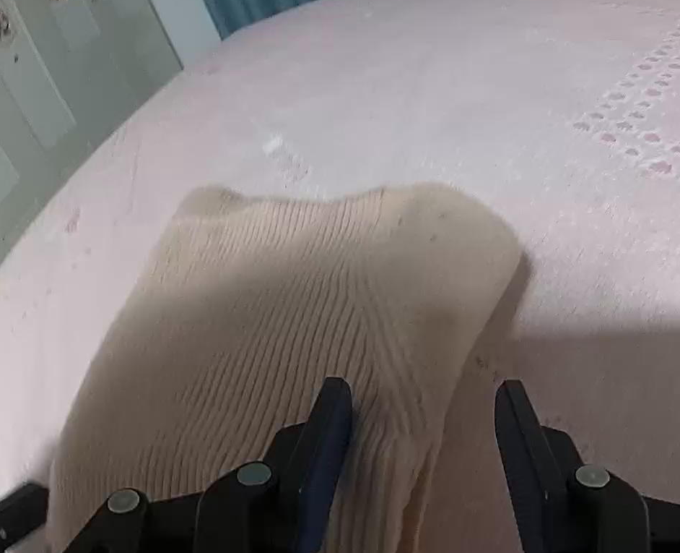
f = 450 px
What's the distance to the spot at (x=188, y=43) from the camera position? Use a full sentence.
The camera is separated from the spot at (x=188, y=43) by 80.1 in.

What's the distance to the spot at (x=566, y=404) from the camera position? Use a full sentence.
The camera is separated from the spot at (x=566, y=404) by 6.2 in.

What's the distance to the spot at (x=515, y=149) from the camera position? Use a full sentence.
The camera is separated from the spot at (x=515, y=149) by 11.6 in.

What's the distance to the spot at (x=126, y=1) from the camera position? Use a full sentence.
The camera is separated from the spot at (x=126, y=1) by 68.2 in.

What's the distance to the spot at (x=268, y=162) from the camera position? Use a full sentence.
The camera is separated from the spot at (x=268, y=162) by 17.0 in.

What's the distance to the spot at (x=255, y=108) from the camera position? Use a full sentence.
The camera is separated from the spot at (x=255, y=108) by 22.9 in.

